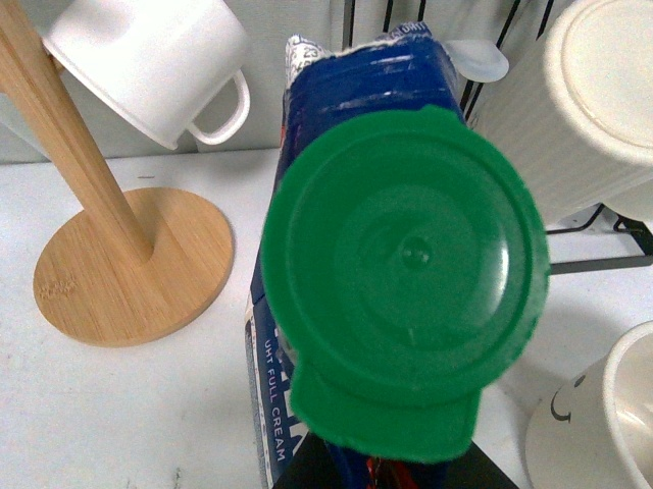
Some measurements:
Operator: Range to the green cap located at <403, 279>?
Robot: ~0.055 metres.
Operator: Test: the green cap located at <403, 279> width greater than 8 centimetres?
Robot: No.
